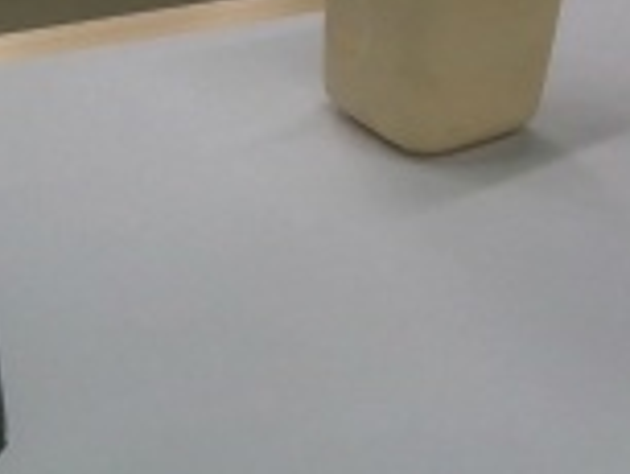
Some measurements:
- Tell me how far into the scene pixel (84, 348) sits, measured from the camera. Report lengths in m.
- 0.272 m
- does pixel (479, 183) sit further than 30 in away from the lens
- no
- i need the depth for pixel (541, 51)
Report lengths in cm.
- 38.5 cm
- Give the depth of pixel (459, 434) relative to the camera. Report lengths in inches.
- 9.8 in
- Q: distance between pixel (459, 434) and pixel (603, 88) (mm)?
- 279 mm
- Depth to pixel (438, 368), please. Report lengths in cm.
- 27.2 cm
